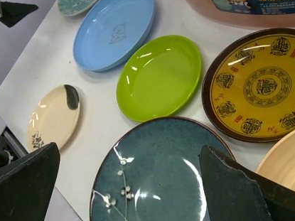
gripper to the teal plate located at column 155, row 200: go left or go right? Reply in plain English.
For alignment with the teal plate located at column 155, row 200, the direction of travel is right.
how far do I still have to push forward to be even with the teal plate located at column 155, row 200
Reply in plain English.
Along the gripper's pointing direction, the teal plate located at column 155, row 200 lies ahead of the fingertips by 0.065 m.
